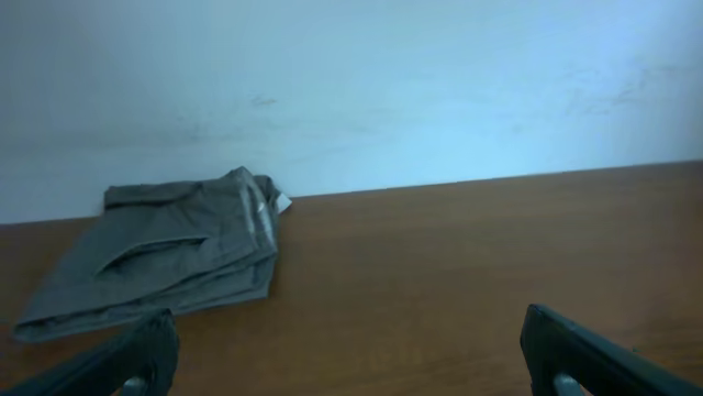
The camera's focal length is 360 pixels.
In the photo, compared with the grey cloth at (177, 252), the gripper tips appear lower.
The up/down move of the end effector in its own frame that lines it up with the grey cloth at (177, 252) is 17 centimetres down.
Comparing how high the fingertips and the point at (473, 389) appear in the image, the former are higher.
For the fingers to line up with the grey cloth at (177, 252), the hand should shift 21 centimetres to the left.
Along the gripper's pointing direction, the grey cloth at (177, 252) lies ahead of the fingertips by 28 centimetres.
